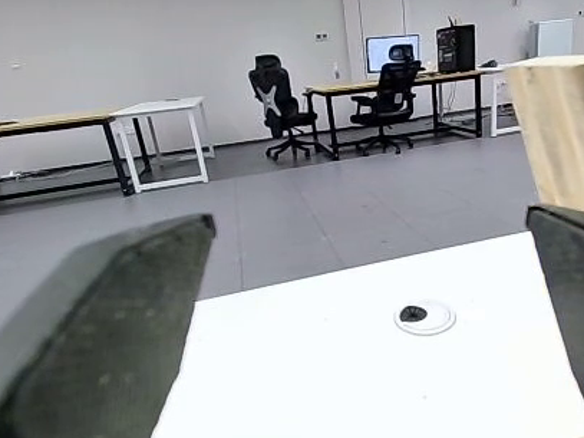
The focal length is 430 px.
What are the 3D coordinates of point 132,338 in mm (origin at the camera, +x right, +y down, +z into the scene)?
(-24, 18, 72)

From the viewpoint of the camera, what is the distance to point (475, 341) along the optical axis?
1.302 ft

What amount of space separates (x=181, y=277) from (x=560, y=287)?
0.07m

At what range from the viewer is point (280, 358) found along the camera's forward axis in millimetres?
415

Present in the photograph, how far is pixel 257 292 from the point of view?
529mm

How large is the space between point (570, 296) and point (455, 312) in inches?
15.47

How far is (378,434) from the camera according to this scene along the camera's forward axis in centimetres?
31.7

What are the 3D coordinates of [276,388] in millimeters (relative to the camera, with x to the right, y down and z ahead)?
(-12, 144, 379)

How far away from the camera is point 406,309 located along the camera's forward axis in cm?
45.5

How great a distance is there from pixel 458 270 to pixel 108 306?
0.51 meters

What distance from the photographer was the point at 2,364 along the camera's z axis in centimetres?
5.6

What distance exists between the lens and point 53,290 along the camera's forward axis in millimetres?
66

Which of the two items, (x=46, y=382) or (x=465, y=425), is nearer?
(x=46, y=382)

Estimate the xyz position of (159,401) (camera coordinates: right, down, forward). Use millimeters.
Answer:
(-23, 32, 81)

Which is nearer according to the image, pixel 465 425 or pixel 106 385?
pixel 106 385

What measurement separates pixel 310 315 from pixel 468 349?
16.6 cm

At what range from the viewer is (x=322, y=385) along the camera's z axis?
374mm

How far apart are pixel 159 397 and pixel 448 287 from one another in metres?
0.45

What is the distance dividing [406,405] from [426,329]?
0.10m

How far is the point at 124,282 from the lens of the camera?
0.07 meters

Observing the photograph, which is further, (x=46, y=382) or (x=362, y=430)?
(x=362, y=430)
